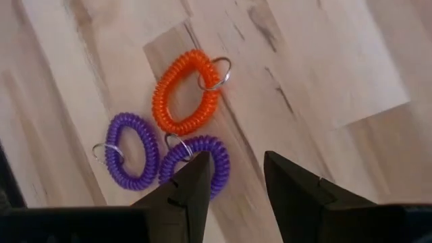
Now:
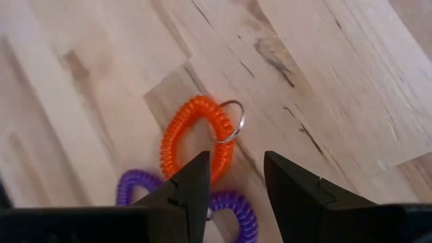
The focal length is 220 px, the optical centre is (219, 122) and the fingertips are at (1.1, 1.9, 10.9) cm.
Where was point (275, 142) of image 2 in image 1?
[254, 98]
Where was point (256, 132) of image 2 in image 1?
[239, 87]
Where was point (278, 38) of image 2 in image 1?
[268, 7]
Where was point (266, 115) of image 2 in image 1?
[250, 73]
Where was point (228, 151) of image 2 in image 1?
[214, 99]
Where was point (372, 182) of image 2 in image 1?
[327, 138]
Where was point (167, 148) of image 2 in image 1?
[160, 93]
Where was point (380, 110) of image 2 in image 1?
[341, 77]
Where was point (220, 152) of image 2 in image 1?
[206, 99]
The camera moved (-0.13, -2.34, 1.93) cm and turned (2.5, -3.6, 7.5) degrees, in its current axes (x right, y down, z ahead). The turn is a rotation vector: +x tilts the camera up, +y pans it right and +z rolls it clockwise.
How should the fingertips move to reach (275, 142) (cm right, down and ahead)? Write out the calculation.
In image 1: (254, 98)
Lens distortion: small
Corrected for the turn = (254, 98) rotated by (-2.5, 3.6, -7.5) degrees = (265, 102)
Disparity in y = 102 - 142 = -40 px
Pixels from centre = 102 - 122 = -20 px
Depth = (focal length × move down - pixels from centre × move ahead) / disparity = (220 × (-2.34) - (-20) × 1.93) / (-40) = (-514.8 - (-38.6)) / (-40) = -476.2 / (-40) = 11.9 cm
Right of the camera = (x - centre x) × depth / focal length = (275 - 219) × 11.9 / 220 = 3.0 cm
Down from the camera = (y - centre y) × depth / focal length = (142 - 122) × 11.9 / 220 = 1.1 cm
From the fingertips = (right, down, depth) - fingertips = (3.0, 1.1, 11.9) - (1.1, 1.9, 10.9) = (1.9, -0.8, 1.0) cm
Between the fingers? maybe
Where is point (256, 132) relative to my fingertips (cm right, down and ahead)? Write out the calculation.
In image 1: (239, 87)
Lens distortion: small
Corrected for the turn = (239, 87) rotated by (-2.5, 3.6, -7.5) degrees = (249, 93)
Disparity in y = 93 - 132 = -39 px
Pixels from centre = 93 - 122 = -29 px
Depth = (focal length × move down - pixels from centre × move ahead) / disparity = (220 × (-2.34) - (-29) × 1.93) / (-39) = (-514.8 - (-55.97)) / (-39) = -458.83 / (-39) = 11.8 cm
Right of the camera = (x - centre x) × depth / focal length = (256 - 219) × 11.8 / 220 = 2.0 cm
Down from the camera = (y - centre y) × depth / focal length = (132 - 122) × 11.8 / 220 = 0.5 cm
From the fingertips = (right, down, depth) - fingertips = (2.0, 0.5, 11.8) - (1.1, 1.9, 10.9) = (0.9, -1.4, 0.9) cm
Between the fingers? maybe
